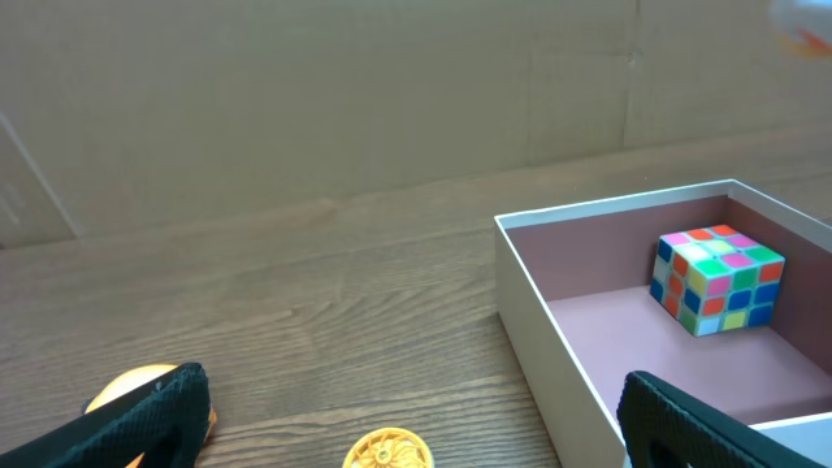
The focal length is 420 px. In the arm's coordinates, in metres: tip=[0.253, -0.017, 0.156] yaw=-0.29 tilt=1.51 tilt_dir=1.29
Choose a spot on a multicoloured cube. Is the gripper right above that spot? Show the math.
Multicoloured cube: at (715, 276)
Spot straight below the gripper: below the picture
Gap right in the picture ≈ 0.190 m
Gap up in the picture ≈ 0.165 m
Picture right, in the arm's axes = (cos(yaw), sin(yaw)) = (cos(-0.29), sin(-0.29)) = (0.958, -0.286)
Picture up, in the arm's axes = (-sin(yaw), cos(yaw)) = (0.286, 0.958)
Move = gap right × picture right + gap up × picture up = 0.190 × (0.958, -0.286) + 0.165 × (0.286, 0.958) = (0.229, 0.104) m
Target = tip + move = (0.253, -0.017) + (0.229, 0.104) = (0.482, 0.087) m
Distance to move = √(0.229² + 0.104²) = 0.252 m
Lined up (within 0.02 m)? 0.252 ≥ 0.02, so no
